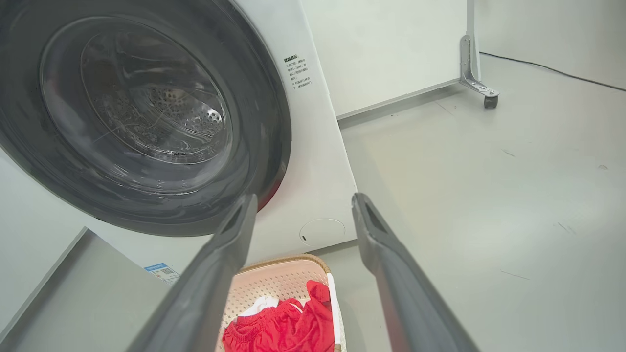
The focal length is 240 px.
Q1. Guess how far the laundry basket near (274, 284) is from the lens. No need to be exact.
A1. Roughly 55 cm.

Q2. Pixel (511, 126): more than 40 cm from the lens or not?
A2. Yes.

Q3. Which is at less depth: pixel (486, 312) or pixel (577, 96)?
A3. Pixel (486, 312).

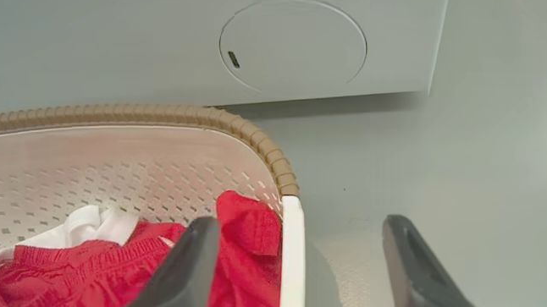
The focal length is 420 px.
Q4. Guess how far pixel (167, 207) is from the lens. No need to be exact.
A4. Roughly 33 cm.

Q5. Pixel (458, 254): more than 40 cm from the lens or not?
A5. No.

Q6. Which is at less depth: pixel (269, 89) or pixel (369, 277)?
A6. Pixel (369, 277).

